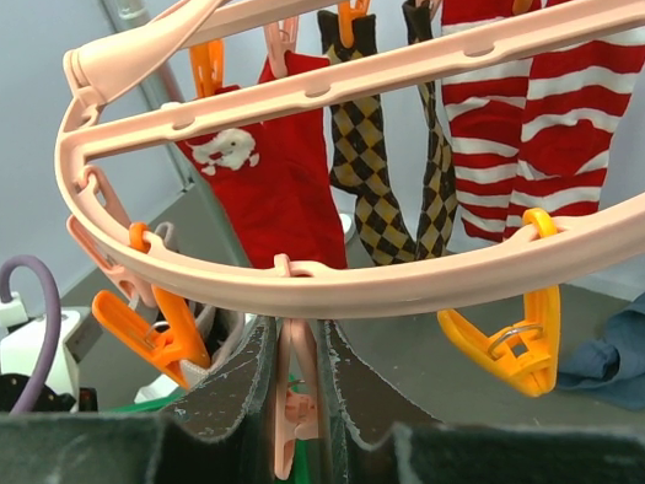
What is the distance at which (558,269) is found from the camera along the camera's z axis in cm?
11.5

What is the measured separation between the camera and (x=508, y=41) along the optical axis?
0.591ft

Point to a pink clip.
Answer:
[286, 420]

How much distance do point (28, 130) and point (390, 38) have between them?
531 mm

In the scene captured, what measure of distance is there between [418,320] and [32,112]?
0.617 m

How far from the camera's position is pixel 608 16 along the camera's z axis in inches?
6.86

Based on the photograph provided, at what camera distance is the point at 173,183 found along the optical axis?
3.071 feet

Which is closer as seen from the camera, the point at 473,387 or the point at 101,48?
the point at 101,48

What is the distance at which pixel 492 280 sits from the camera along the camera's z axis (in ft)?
0.378

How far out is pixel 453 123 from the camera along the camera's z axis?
0.391 meters

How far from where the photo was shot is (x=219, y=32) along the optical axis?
9.68 inches

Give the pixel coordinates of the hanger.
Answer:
(412,284)

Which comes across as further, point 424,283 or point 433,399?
point 433,399

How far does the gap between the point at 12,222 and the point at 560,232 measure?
786mm

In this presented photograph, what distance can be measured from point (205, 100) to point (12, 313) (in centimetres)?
23.6

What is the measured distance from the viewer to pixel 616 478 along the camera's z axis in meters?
0.031

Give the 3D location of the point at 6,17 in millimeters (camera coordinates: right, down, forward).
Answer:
(-422, -300, 639)

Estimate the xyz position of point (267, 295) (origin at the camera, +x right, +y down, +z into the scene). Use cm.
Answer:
(-1.5, 1.4, 12.7)

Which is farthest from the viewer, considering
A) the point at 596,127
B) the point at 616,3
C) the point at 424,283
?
the point at 596,127

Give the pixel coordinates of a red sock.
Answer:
(278, 181)
